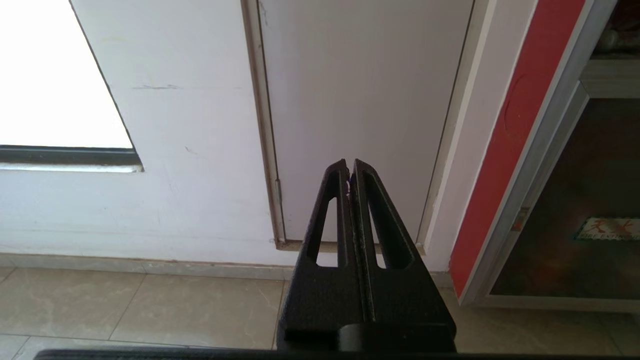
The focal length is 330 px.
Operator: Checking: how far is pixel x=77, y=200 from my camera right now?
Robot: Its depth is about 48.3 inches.
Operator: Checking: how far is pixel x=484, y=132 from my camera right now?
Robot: Its depth is about 35.0 inches.
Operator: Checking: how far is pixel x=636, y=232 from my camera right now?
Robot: Its depth is about 32.6 inches.
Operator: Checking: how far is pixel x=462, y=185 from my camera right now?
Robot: Its depth is about 39.7 inches.
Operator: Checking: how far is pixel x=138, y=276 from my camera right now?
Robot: Its depth is about 56.5 inches.
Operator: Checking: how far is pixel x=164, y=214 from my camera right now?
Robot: Its depth is about 48.2 inches.
